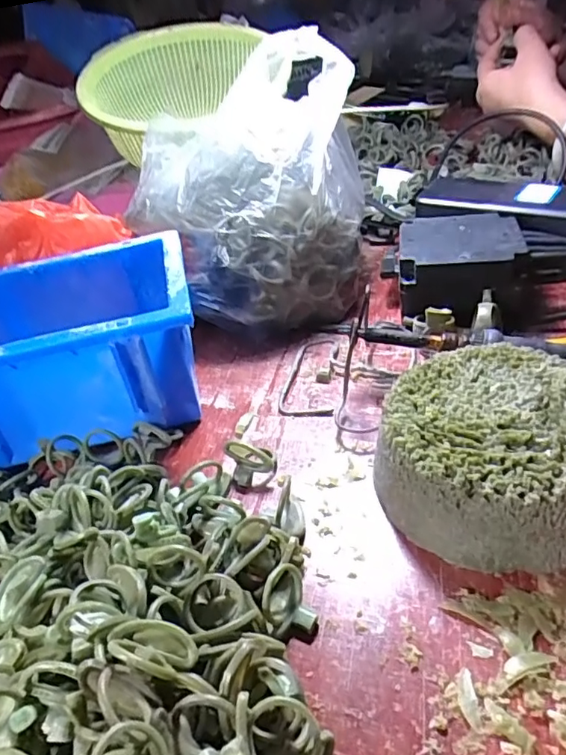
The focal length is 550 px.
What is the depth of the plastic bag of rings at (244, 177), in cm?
39.8
